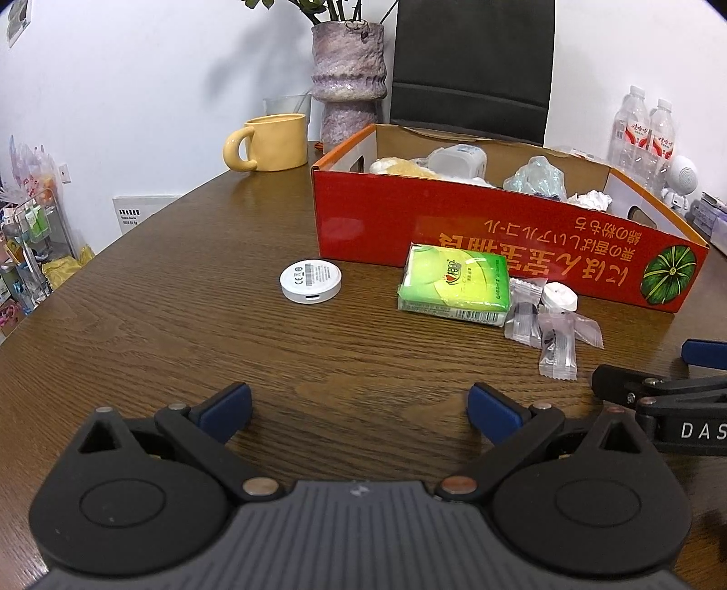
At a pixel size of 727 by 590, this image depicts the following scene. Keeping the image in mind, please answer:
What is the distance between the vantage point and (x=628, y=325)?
196mm

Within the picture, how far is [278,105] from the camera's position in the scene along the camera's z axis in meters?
0.488

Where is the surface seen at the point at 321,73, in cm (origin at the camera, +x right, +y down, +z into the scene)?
(-6.7, -38.6, 46.9)

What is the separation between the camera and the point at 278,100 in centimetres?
48.6

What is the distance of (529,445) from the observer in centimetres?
7.2

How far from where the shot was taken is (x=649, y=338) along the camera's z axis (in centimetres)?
18.5

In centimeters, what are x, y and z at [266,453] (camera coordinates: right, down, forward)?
(-4.1, 6.5, 13.3)

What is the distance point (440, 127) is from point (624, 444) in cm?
52.8

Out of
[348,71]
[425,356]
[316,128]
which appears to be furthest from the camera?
[316,128]

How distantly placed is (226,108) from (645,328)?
86.7cm

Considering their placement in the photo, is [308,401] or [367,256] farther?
[367,256]

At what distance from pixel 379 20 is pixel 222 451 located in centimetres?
70.0

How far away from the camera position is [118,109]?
2.350 feet

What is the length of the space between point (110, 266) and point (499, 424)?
336 mm

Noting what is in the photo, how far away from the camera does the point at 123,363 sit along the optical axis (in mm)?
168

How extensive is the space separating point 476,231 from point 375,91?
0.416 metres

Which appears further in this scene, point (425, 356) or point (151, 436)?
point (425, 356)

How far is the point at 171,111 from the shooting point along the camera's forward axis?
69.7 cm

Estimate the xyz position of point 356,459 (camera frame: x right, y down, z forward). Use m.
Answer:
(-0.002, 0.065, 0.133)

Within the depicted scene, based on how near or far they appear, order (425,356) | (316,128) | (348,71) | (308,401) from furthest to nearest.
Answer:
(316,128) → (348,71) → (425,356) → (308,401)

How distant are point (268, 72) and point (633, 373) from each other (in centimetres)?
79.0

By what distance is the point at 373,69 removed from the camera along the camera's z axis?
46.6 cm
